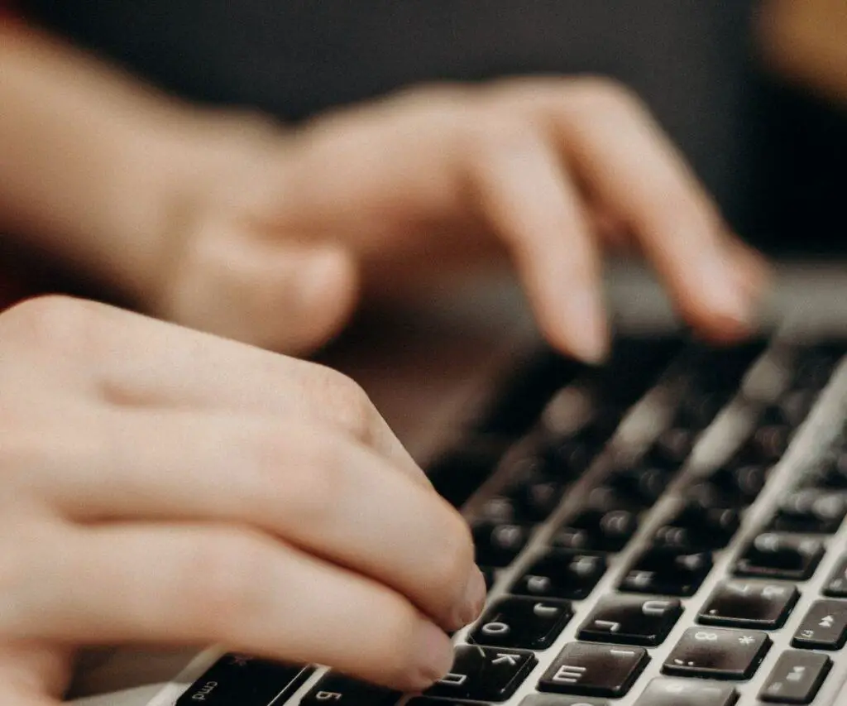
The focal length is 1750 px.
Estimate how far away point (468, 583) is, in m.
0.23
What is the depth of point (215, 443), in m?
0.22
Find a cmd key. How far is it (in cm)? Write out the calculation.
Position in the image: (244, 682)
Opposite edges: (178, 699), (312, 670)
Size in pixels = sqrt((312 - 178)^2 + (699 - 670)^2) = 137 px
Real size ≈ 1.8 cm
Distance = focal length * real size / size in pixels = 1750 * 1.8 / 137 = 23.0 cm
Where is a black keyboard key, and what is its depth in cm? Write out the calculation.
Position in the image: (595, 670)
Opposite edges: (541, 677), (648, 661)
Size in pixels = sqrt((648 - 541)^2 + (677 - 661)^2) = 108 px
Real size ≈ 1.4 cm
Distance = focal length * real size / size in pixels = 1750 * 1.4 / 108 = 22.7 cm
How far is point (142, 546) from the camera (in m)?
0.22
